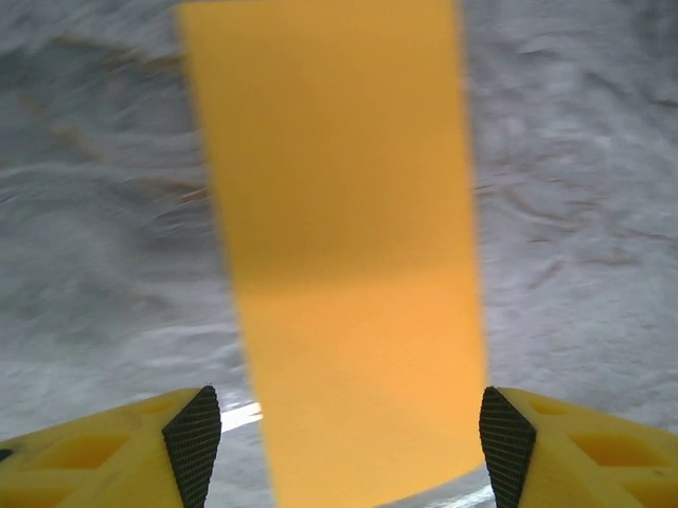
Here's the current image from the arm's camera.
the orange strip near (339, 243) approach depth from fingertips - 7.5 cm.
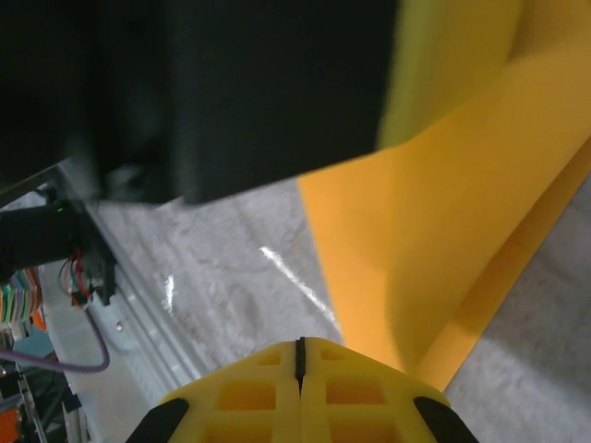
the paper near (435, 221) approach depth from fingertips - 2.0 cm.
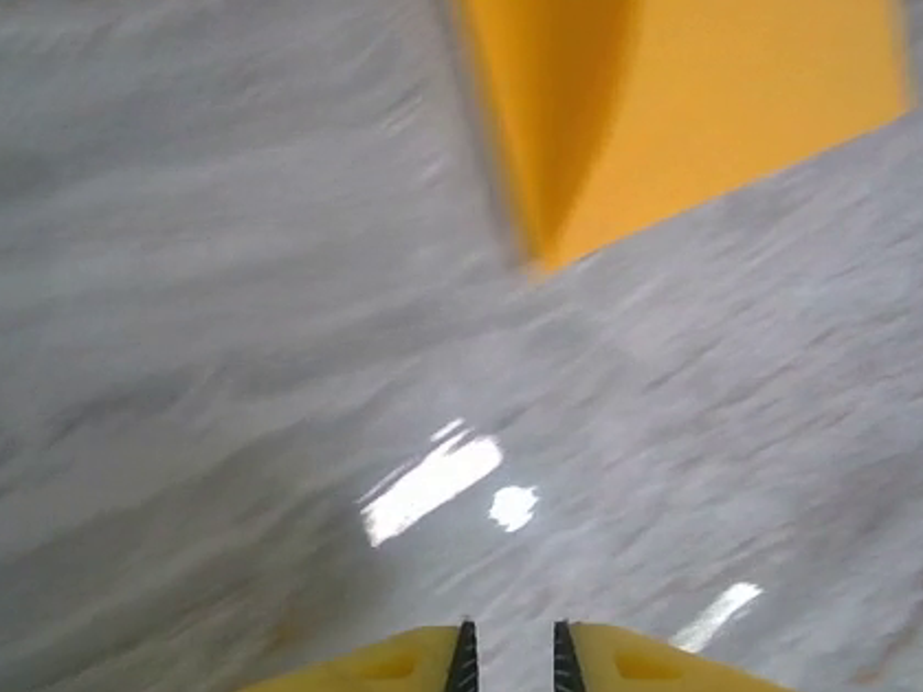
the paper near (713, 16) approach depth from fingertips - 7.0 cm.
